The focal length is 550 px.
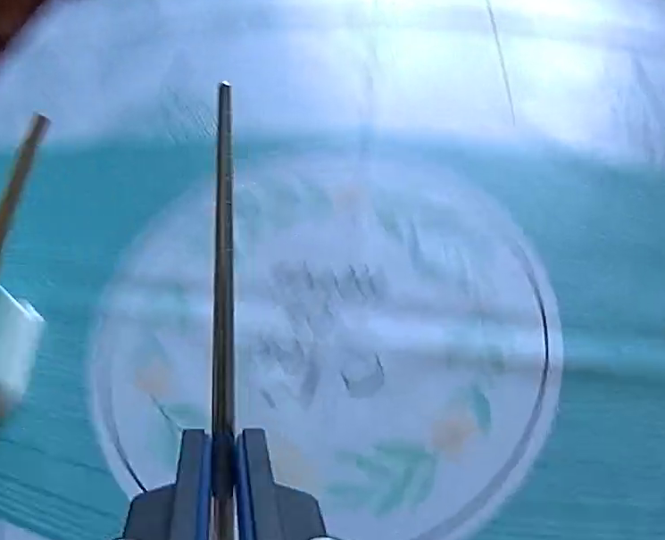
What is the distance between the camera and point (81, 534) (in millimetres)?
190

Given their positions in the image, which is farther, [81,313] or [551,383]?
[81,313]

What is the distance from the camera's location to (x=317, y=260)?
25.5cm

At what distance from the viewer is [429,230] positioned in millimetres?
257

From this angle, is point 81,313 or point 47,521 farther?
point 81,313

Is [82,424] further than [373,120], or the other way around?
[373,120]

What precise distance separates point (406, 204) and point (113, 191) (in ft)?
0.545

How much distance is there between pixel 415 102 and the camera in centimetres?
30.9

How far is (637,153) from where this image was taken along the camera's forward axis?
27.2 centimetres

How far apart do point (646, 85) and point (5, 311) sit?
40.4 cm

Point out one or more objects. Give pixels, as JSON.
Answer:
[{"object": "metal chopstick", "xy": [222, 242]}]

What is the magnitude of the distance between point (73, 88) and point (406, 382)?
1.089ft

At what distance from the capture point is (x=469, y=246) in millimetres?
250

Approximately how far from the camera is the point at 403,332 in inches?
9.05

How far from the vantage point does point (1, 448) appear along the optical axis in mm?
214

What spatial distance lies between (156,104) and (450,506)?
11.71 inches

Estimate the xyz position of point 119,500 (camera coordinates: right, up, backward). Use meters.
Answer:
(-0.085, -0.095, -0.198)

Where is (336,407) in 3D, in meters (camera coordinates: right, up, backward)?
(0.002, -0.054, -0.214)
